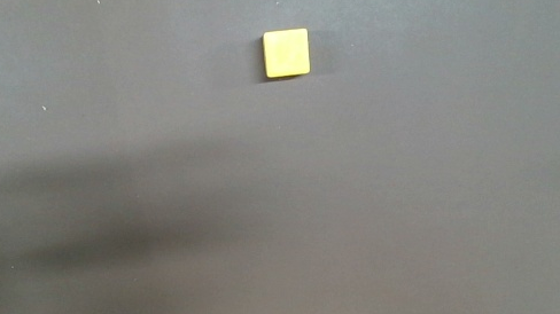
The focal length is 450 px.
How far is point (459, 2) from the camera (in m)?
0.532
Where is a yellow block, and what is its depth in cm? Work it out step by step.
Pixel: (286, 45)
Edge pixels: (284, 29), (289, 75)
Span in pixels = sqrt((289 - 284)**2 + (75 - 29)**2) = 46 px
Real span ~ 5.1 cm
Distance = focal length * real span / span in pixels = 450 * 5.1 / 46 = 49.9 cm
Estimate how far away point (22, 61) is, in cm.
55.5
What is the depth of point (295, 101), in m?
0.568
